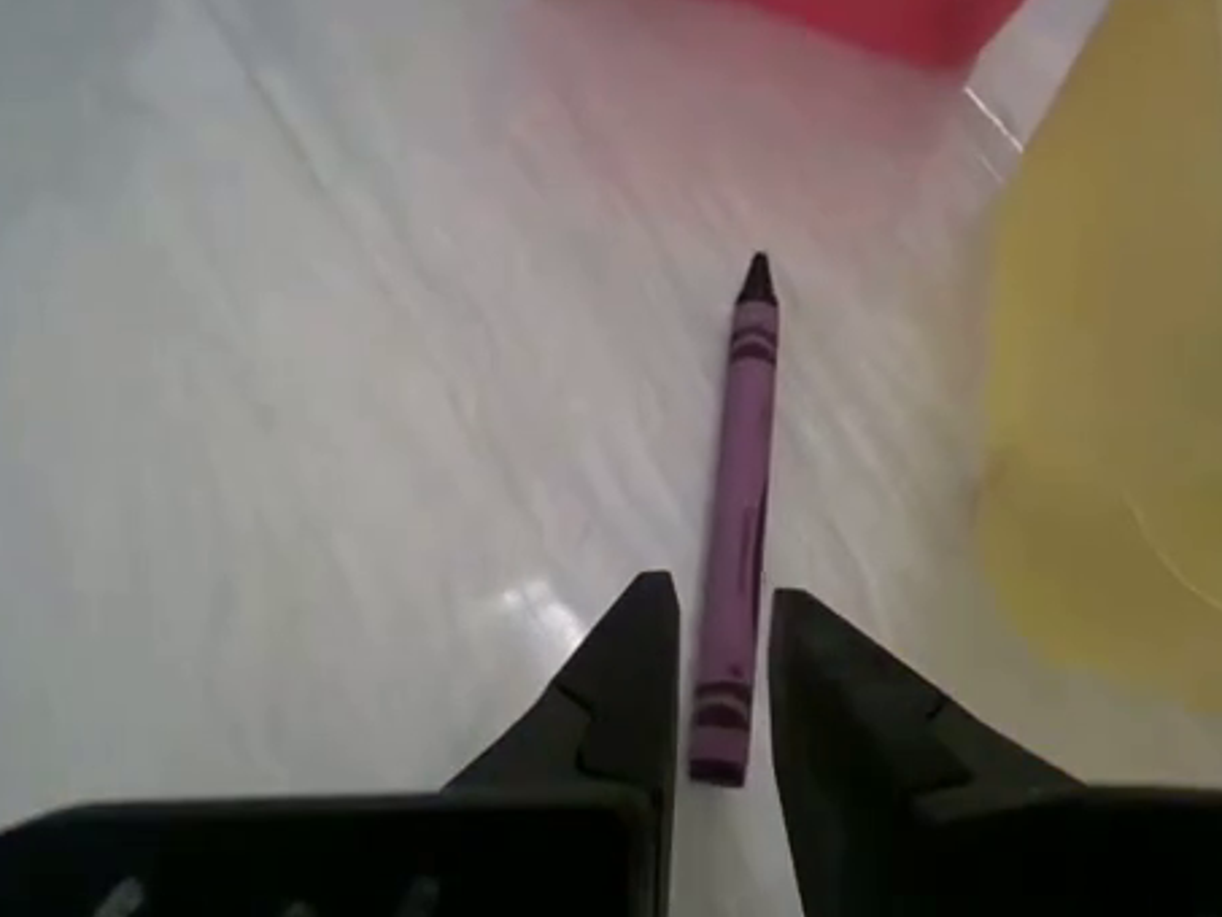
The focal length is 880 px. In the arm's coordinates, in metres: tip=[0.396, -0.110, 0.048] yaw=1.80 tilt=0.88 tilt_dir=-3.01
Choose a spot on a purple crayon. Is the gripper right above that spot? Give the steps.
Purple crayon: pixel (732, 503)
Going straight down, the gripper lands at: (698, 673)
Error right in the image: about 0.006 m
Error up in the image: about 0.026 m
Image right, in the arm's axes = (cos(yaw), sin(yaw)) = (cos(1.80), sin(1.80)) = (-0.227, 0.974)
Image up, in the arm's axes = (-sin(yaw), cos(yaw)) = (-0.974, -0.227)
Move = error right * image right + error up * image up = 0.006 * (-0.227, 0.974) + 0.026 * (-0.974, -0.227) = (-0.027, 0.000) m
Goal = tip + move = (0.396, -0.110) + (-0.027, 0.000) = (0.369, -0.110) m
Distance to move = sqrt((-0.027)^2 + 0.000^2) = 0.027 m
Lined up (within 0.02 m)? 0.027 >= 0.02, so no
